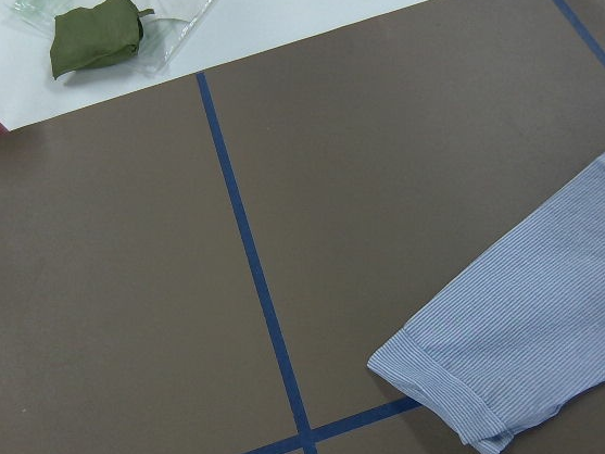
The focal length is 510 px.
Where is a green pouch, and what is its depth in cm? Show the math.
Position in the image: (96, 33)
Opposite edges: (50, 50), (140, 20)
Apparent size = sqrt((140 - 50)^2 + (50 - 20)^2) = 95 px
Physical size ≈ 13.1 cm
Distance = focal length * physical size / apparent size = 510 * 13.1 / 95 = 70.3 cm
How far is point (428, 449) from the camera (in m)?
0.382
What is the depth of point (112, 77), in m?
0.693
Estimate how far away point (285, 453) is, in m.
0.390
